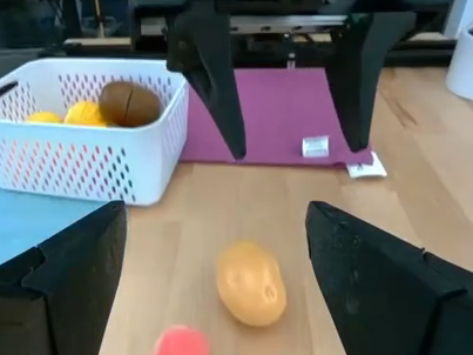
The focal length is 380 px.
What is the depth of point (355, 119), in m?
0.226
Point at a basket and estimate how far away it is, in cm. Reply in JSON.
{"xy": [59, 160], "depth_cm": 32.0}
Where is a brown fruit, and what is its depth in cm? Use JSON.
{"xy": [129, 102], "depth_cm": 38.2}
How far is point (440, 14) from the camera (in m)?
0.213
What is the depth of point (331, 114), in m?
0.455
